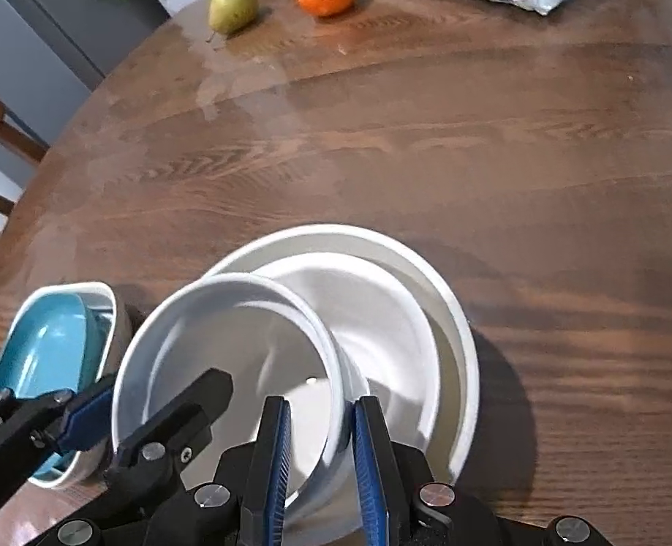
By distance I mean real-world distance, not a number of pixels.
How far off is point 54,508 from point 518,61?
0.453 m

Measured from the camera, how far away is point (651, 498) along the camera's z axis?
0.134 meters

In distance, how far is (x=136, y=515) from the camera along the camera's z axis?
0.091 meters

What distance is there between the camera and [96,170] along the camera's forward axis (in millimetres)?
433

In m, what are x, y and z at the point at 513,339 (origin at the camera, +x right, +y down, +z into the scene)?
(0.081, 0.029, 0.193)

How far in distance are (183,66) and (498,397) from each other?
490mm

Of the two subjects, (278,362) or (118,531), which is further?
(278,362)

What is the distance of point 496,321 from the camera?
0.200m

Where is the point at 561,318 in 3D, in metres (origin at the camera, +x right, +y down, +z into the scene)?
(0.104, 0.020, 0.189)

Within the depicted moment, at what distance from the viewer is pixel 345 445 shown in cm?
11.5

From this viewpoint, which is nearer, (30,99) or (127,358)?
(127,358)

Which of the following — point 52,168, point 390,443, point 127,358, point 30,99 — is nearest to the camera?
point 390,443

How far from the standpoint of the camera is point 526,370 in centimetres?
18.4

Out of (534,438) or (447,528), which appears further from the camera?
(534,438)

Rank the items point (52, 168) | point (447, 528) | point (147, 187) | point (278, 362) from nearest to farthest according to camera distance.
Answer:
point (447, 528) < point (278, 362) < point (147, 187) < point (52, 168)

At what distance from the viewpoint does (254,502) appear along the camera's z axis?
0.248 feet

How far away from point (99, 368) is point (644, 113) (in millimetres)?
371

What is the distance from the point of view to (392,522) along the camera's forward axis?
72mm

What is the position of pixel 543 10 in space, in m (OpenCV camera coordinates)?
(0.165, -0.208, 0.285)

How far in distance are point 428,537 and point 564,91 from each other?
0.280 metres

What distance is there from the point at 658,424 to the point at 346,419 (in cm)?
14.1

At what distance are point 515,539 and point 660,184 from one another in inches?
8.52

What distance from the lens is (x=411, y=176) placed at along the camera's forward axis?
262mm
